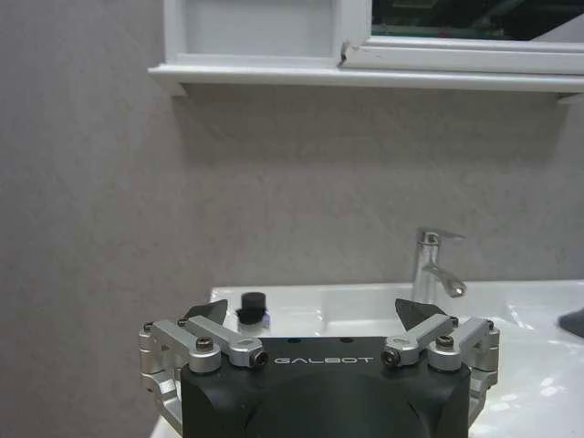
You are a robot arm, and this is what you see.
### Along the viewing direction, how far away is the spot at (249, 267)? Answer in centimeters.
70.3

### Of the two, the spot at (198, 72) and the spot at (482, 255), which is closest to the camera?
spot at (198, 72)

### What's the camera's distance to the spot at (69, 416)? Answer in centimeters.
72.0

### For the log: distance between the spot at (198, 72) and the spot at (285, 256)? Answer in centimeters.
36.2

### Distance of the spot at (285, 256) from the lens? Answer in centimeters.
70.5

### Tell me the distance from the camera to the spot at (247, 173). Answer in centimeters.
68.2

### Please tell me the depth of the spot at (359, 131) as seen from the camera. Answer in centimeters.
68.7

